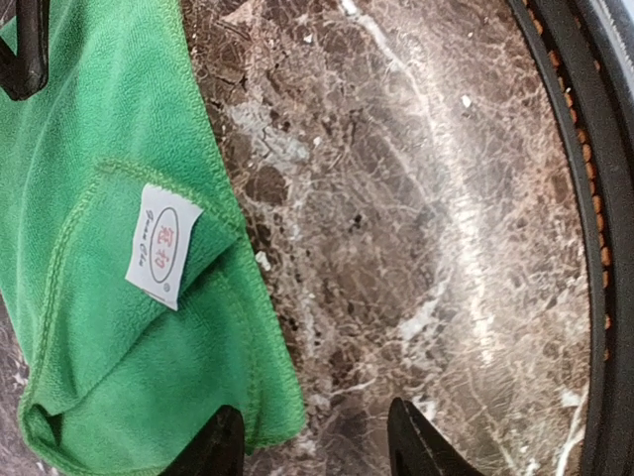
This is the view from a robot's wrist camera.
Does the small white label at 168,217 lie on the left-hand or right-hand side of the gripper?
left
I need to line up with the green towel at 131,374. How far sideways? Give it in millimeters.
left: 78
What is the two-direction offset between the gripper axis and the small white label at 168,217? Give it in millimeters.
left: 47 / up: 52
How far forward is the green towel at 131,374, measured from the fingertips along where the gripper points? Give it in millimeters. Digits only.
27
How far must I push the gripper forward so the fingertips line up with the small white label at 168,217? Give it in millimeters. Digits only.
33
